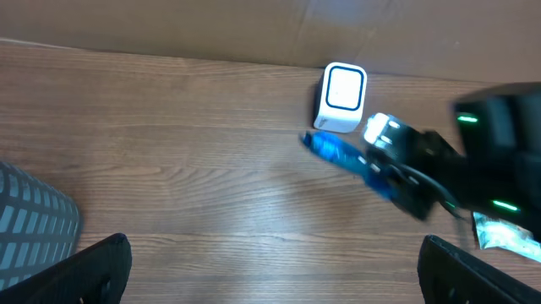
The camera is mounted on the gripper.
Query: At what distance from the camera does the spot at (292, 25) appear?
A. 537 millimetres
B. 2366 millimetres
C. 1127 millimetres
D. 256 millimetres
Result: A. 537 millimetres
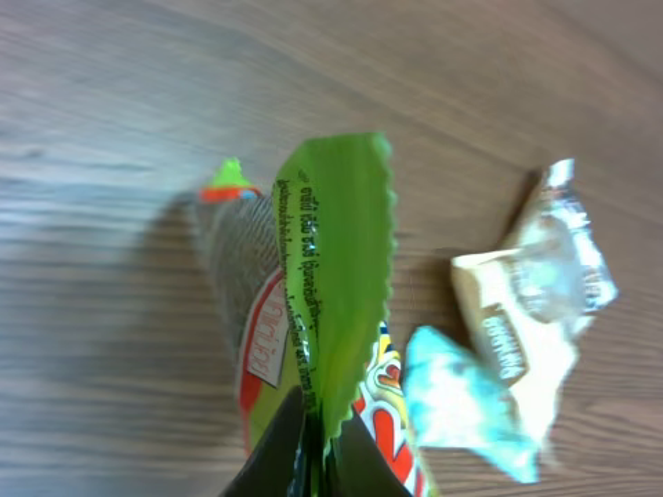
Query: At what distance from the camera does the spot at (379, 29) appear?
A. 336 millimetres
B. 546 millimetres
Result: A. 336 millimetres
